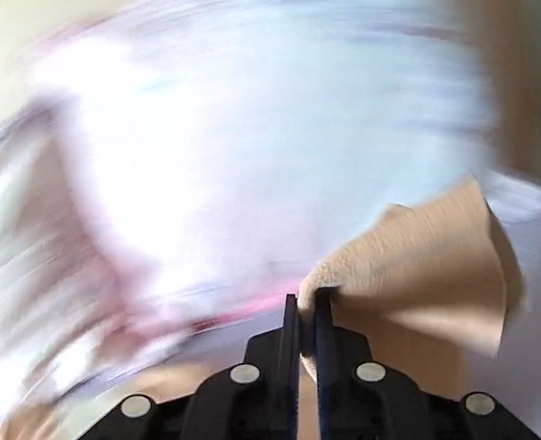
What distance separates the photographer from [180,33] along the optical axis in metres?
0.279

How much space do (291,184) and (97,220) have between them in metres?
0.218

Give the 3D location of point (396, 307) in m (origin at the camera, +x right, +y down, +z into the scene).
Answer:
(0.042, 0.030, 0.112)

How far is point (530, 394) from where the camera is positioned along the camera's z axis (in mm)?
183

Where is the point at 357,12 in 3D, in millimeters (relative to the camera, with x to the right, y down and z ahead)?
(70, -177, 257)

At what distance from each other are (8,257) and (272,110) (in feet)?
1.080

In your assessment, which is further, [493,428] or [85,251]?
[85,251]

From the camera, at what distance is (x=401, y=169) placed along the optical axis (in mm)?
297

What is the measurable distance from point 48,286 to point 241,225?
24.0cm

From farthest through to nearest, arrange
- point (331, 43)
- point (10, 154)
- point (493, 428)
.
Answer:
point (10, 154) > point (331, 43) > point (493, 428)

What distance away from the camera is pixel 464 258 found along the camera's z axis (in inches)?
4.34

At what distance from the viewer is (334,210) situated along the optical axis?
1.033 feet

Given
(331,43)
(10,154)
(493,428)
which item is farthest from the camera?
(10,154)

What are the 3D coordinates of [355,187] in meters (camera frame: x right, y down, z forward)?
(0.074, -0.029, 0.304)

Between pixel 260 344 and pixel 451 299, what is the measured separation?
0.226ft

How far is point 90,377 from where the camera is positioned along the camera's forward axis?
1.238 ft

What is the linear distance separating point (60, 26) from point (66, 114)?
0.143 meters

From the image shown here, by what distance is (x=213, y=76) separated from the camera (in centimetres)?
27.8

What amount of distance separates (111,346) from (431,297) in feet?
1.204

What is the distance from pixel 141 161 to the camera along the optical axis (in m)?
0.315

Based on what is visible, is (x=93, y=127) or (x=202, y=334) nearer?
(x=93, y=127)

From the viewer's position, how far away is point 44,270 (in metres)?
0.334

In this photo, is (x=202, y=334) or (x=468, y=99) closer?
(x=468, y=99)
